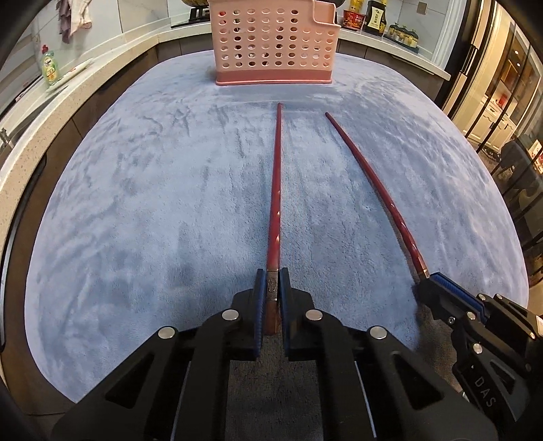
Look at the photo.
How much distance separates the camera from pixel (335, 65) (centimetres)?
33.3 centimetres

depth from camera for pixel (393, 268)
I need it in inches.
5.1 inches

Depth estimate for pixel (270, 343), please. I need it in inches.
4.2 inches

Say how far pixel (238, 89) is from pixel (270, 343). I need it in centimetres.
29.7 centimetres

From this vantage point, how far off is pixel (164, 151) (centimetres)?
18.1 centimetres

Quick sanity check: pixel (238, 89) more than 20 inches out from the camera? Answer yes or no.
no

